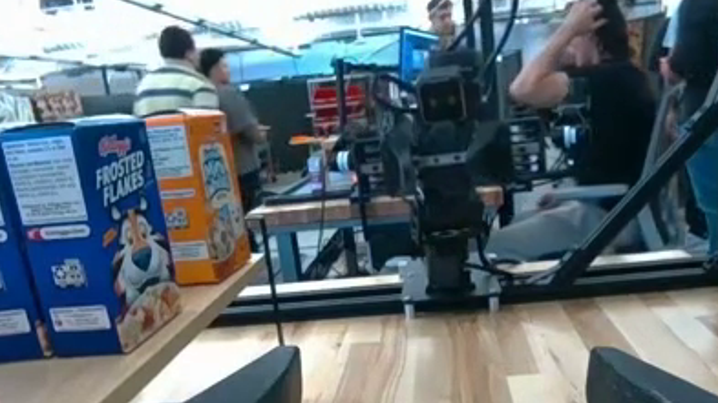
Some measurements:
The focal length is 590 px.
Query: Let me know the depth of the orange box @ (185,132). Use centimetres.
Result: 37.8 cm
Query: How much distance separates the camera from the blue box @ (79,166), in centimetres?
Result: 28.8 cm
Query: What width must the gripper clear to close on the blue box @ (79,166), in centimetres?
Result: 7.7 cm
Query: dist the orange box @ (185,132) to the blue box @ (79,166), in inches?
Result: 3.9 in
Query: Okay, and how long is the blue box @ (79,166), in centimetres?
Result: 11.9 cm
